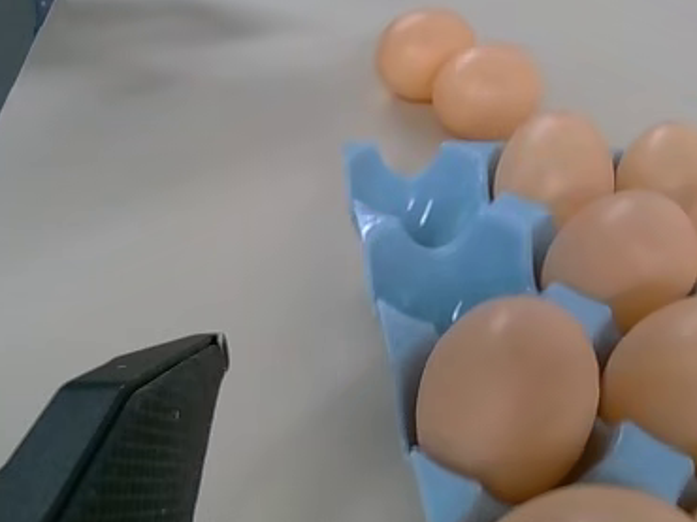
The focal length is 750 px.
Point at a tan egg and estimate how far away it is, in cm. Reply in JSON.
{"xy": [628, 251], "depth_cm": 21.4}
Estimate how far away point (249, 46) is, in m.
0.379
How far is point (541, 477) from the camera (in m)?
0.166
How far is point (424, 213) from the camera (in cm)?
26.6
